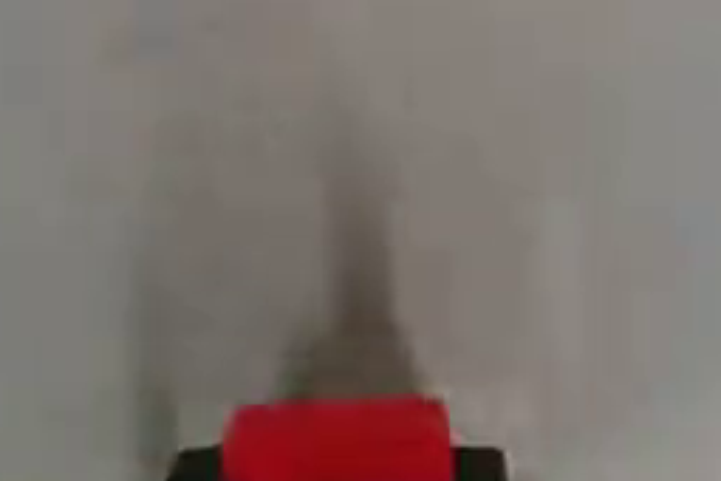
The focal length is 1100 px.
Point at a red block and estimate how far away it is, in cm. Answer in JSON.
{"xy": [377, 451], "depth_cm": 14.6}
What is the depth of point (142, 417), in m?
0.17
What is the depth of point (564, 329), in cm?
17.1
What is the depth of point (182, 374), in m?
0.17
